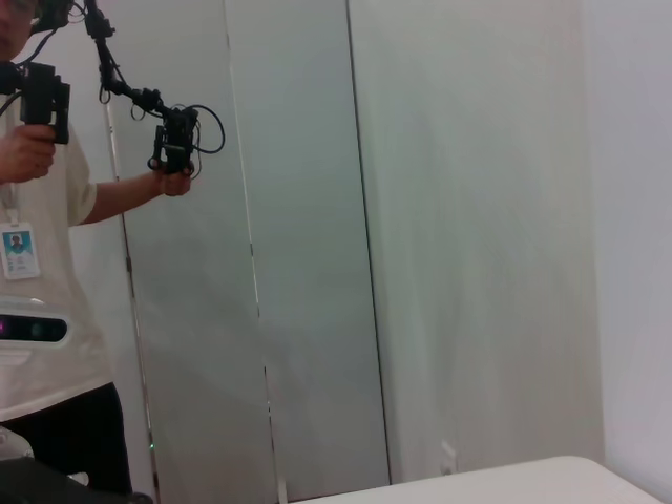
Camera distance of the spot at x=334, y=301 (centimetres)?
206.4 cm from the camera.
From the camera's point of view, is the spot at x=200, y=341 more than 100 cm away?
yes
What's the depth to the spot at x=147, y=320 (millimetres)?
That's 1973 mm.
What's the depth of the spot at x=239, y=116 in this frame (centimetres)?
Looks like 201.6 cm.
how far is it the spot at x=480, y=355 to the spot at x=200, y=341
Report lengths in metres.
About 0.975 m apart.
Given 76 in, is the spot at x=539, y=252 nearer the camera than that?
yes
